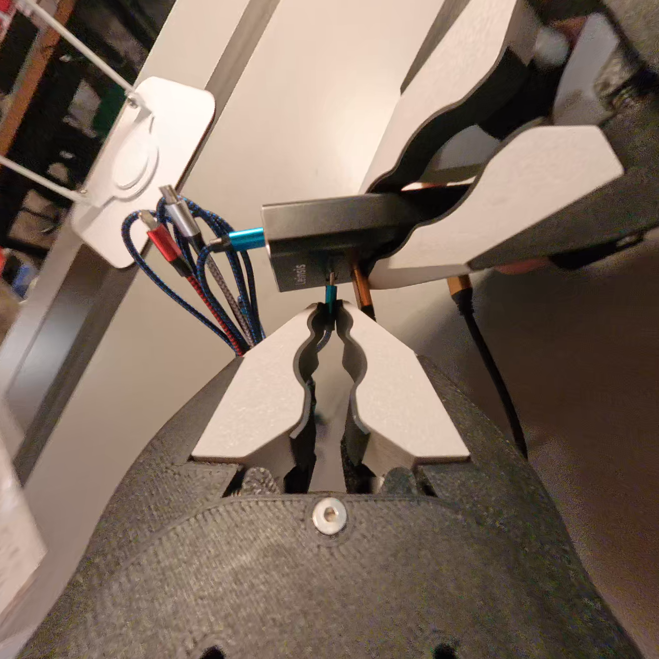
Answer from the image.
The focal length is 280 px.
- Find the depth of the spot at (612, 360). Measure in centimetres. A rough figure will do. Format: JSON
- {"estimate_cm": 16}
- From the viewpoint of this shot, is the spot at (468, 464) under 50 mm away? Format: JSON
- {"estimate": false}
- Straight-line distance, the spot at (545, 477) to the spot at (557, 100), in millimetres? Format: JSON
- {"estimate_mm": 182}
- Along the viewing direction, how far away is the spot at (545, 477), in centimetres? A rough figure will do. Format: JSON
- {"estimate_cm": 16}
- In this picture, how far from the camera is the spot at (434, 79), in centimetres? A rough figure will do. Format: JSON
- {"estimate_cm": 10}
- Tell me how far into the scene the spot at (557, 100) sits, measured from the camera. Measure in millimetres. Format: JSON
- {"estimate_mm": 92}
